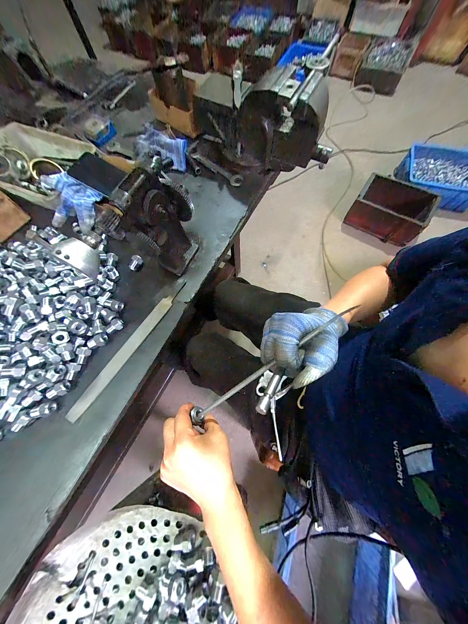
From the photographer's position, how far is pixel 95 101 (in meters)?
0.612

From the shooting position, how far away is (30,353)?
33.5 centimetres

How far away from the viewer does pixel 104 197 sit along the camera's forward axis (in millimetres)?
432

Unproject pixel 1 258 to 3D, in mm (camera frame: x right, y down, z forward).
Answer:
(-480, -110, 409)

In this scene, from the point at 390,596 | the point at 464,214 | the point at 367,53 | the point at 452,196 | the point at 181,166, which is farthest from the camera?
the point at 367,53

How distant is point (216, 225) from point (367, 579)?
1.200m

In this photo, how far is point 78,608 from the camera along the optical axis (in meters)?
0.293

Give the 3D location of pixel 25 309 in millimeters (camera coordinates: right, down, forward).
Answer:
(-345, -4, 328)

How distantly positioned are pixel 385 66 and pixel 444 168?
3.819ft

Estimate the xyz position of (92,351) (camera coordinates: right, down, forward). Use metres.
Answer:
(-0.255, 0.071, 0.356)

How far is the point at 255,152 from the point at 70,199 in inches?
16.95

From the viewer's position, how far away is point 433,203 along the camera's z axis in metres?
1.106

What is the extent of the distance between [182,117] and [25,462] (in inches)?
31.61

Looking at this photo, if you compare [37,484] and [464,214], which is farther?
[464,214]

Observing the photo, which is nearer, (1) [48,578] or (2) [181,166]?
(1) [48,578]

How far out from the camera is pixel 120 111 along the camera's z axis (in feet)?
2.019

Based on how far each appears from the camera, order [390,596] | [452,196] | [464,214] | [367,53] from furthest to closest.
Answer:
[367,53], [464,214], [452,196], [390,596]

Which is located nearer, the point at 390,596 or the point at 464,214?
the point at 390,596

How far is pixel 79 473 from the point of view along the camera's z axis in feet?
1.020

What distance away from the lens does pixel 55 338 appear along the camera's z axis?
1.079ft

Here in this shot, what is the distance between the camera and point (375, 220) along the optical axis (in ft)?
3.589

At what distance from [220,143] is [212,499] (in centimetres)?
70.6

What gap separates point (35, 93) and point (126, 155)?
0.338 metres
